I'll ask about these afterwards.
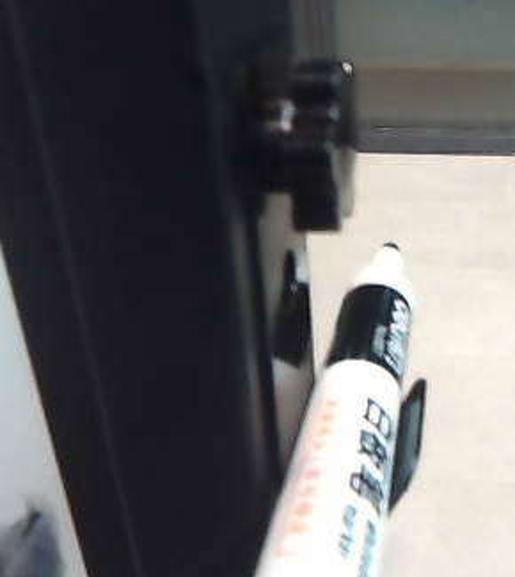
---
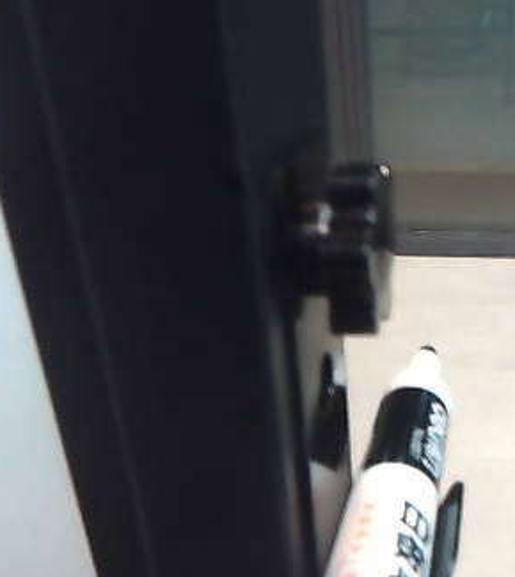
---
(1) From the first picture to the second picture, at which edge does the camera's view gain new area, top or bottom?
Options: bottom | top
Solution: top
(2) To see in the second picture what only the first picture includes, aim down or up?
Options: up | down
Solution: down
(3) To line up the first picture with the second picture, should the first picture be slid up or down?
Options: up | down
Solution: down
